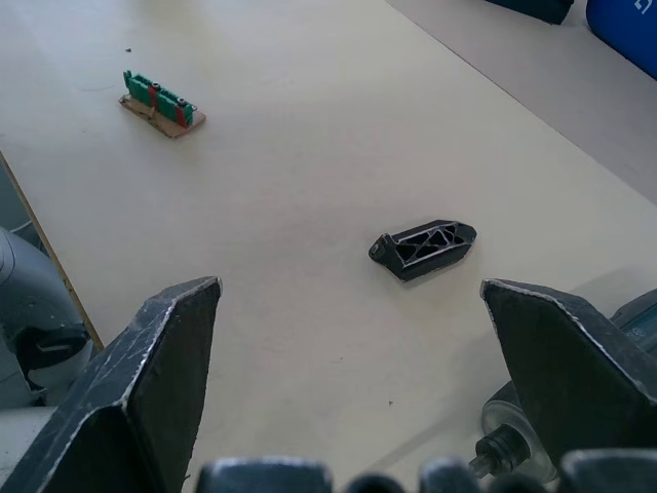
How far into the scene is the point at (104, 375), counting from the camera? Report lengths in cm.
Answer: Maybe 6.1 cm.
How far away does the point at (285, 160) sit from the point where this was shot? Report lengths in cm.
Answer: It's about 25.4 cm away.
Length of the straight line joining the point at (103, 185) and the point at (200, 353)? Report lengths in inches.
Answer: 6.5 in
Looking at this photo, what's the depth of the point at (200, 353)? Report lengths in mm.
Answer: It's roughly 87 mm from the lens.
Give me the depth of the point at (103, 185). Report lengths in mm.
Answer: It's about 212 mm away.
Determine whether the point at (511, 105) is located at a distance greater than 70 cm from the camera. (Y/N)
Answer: N.
